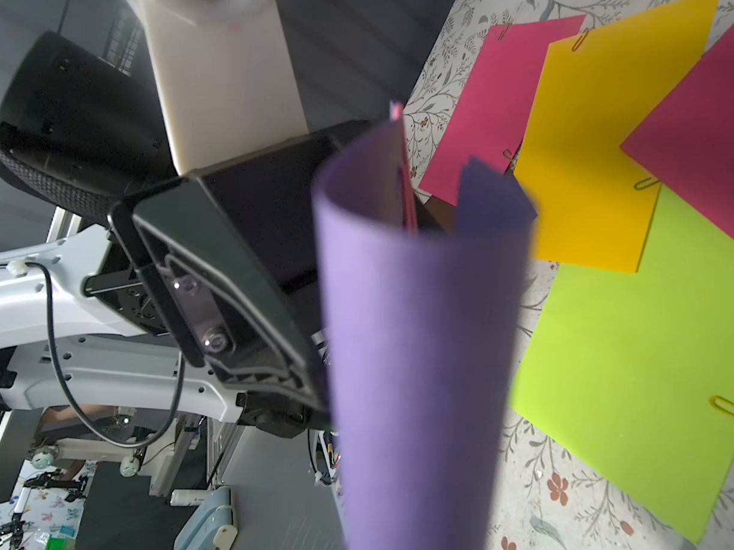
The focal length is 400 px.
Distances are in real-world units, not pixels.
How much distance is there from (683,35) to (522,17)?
0.703 ft

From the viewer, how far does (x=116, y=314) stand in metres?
0.28

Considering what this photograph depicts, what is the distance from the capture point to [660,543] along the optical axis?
8.32 inches

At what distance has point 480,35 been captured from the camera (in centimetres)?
52.1

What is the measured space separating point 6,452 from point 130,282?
0.86 meters

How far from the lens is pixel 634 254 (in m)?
0.27

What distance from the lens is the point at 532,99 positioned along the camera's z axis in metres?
0.40

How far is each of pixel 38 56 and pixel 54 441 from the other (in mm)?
1323

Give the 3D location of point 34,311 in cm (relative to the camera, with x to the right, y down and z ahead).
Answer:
(-22.2, 2.3, 29.8)

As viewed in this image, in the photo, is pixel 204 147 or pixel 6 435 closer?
pixel 204 147

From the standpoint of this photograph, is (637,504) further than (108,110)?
Yes

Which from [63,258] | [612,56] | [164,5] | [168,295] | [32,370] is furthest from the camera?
[32,370]

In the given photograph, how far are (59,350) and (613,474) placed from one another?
0.45 meters

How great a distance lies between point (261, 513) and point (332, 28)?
2.368 feet

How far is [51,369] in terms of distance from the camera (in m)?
0.38

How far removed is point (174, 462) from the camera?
126.5 cm

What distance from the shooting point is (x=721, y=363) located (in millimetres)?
209

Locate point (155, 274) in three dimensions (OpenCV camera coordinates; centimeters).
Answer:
(-7.5, 0.0, 15.5)

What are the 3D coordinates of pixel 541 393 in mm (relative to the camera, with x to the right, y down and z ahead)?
(137, 87, 301)

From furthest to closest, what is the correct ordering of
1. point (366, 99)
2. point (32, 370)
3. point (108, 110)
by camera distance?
point (366, 99) > point (32, 370) > point (108, 110)

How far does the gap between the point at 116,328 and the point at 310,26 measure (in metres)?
0.51

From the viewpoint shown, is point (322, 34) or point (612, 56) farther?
point (322, 34)

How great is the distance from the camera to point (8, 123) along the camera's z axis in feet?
0.61
